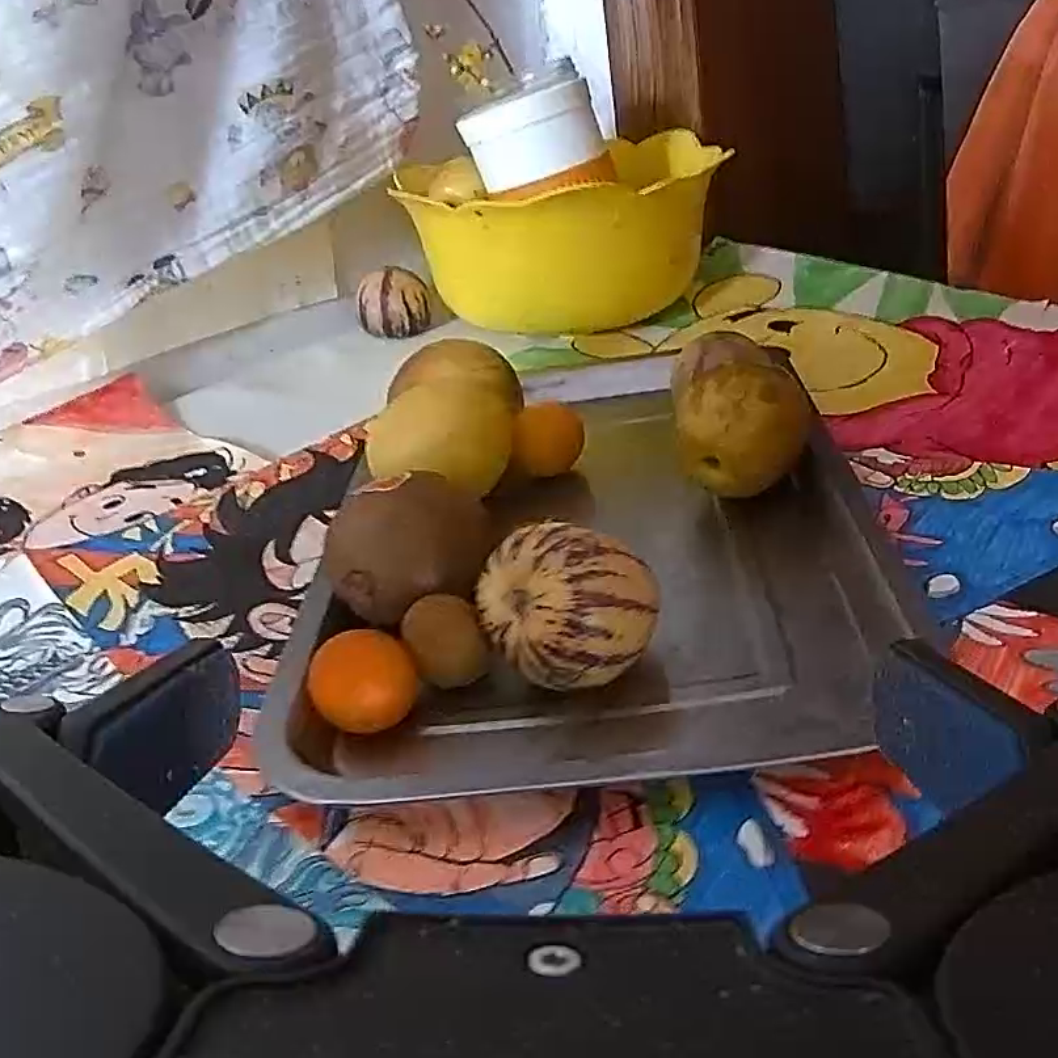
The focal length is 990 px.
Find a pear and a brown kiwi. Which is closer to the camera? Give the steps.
Pear: pixel (738, 417), depth ≈ 36.4 cm
Brown kiwi: pixel (411, 546), depth ≈ 31.7 cm
Depths: 31.7 < 36.4
Answer: brown kiwi
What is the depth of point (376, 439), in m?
0.403
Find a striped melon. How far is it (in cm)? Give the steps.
Location: (568, 605)
Endpoints: (503, 540), (630, 667)
Apparent size = √((630 - 503)² + (667 - 540)²) = 180 px
Actual size ≈ 5.3 cm
Distance from the camera = focal length · actual size / apparent size = 990 · 5.3 / 180 = 29.1 cm
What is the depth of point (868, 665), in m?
0.282
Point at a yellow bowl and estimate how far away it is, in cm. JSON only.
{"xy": [565, 251], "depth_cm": 54.1}
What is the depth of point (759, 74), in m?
0.731
